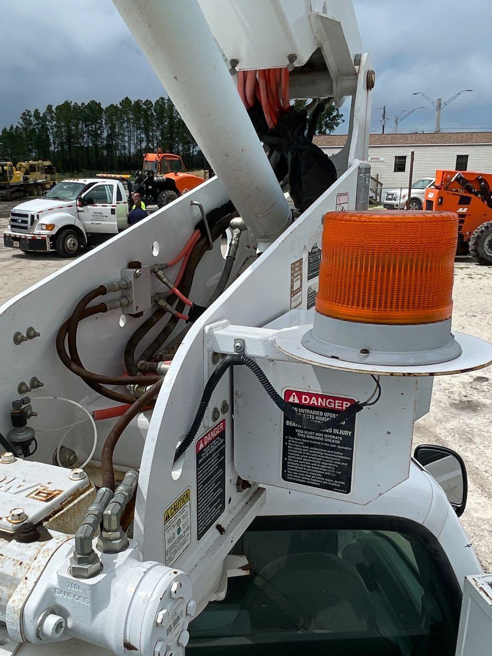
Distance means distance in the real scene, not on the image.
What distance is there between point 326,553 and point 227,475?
25.0 inches

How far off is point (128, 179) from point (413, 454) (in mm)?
26028

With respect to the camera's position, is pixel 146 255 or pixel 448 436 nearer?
pixel 146 255

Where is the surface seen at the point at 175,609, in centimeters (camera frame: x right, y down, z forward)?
(-11, 44, 99)

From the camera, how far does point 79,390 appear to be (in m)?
1.99

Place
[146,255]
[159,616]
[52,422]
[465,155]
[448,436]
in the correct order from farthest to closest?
[465,155] > [448,436] > [146,255] > [52,422] > [159,616]

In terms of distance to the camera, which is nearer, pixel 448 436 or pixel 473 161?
pixel 448 436

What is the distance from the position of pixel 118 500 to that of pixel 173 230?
1525mm

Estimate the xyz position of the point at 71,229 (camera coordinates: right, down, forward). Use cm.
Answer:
(-436, -244, 1634)

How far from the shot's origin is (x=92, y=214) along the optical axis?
1687 cm

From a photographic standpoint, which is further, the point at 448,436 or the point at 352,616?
the point at 448,436

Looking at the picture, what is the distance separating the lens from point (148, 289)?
2.28m

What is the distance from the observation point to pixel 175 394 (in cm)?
130

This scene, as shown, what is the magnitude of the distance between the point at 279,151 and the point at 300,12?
0.79 metres

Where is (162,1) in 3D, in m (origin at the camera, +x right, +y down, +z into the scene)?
(-0.16, -0.62, 1.29)

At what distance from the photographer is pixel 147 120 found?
2612 inches

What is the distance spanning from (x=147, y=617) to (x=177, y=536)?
39cm

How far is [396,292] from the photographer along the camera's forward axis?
122 centimetres

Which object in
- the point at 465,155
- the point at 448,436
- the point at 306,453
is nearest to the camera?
the point at 306,453

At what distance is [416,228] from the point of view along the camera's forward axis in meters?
1.21

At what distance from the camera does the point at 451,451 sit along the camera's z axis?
8.36ft

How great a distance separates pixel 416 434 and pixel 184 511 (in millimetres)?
5046

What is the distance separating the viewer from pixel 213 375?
1410mm
